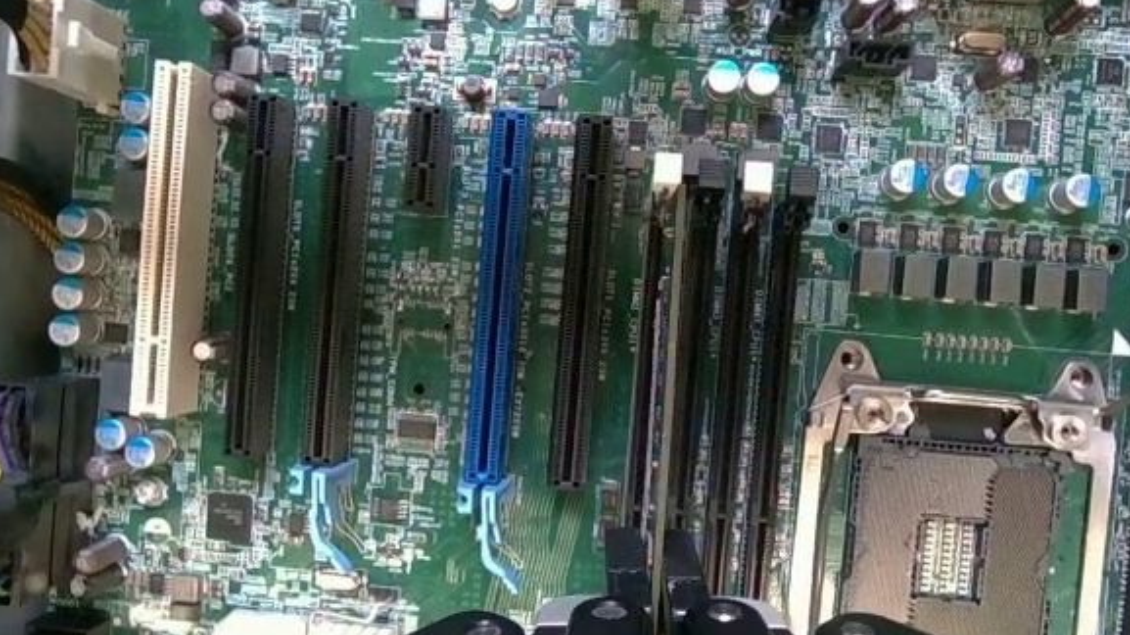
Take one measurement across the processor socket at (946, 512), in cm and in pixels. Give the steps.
True size ≈ 7.7 cm
Edge pixels: (798, 497), (1110, 529)
Size in pixels = √((1110 − 798)² + (529 − 497)²) = 314 px
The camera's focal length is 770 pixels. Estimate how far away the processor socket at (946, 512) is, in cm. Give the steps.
Distance = focal length × true size ÷ size in pixels = 770 × 7.7 ÷ 314 = 18.9 cm
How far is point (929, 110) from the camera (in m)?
0.19
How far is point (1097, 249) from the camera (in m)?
0.19
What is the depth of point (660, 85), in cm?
19.2
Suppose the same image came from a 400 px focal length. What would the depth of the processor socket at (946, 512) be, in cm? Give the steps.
Distance = focal length × true size ÷ size in pixels = 400 × 7.7 ÷ 314 = 9.8 cm
